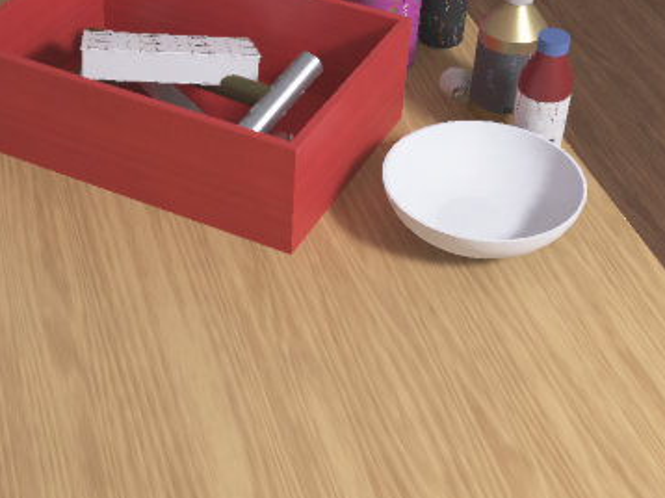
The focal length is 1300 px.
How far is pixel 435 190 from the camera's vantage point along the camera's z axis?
1.292 metres

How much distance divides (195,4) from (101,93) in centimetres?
25.8

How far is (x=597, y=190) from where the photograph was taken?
4.326 feet

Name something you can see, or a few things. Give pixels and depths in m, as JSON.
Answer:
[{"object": "book", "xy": [166, 58], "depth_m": 1.261}, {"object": "bottle", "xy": [504, 52], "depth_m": 1.342}, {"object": "bowl", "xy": [483, 188], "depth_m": 1.302}]

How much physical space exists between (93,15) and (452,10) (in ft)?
1.327

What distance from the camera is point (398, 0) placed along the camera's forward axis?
139.1 centimetres

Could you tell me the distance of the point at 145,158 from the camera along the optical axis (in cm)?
122.9

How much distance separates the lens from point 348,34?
135.8 centimetres

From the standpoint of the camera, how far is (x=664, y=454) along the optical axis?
1056 millimetres

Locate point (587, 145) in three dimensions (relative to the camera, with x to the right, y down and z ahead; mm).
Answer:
(471, -192, 2479)

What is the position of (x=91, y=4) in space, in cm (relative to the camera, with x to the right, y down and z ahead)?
(-27.2, -27.8, 145.8)

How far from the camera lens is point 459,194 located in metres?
1.295

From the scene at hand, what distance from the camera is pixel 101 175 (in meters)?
1.271
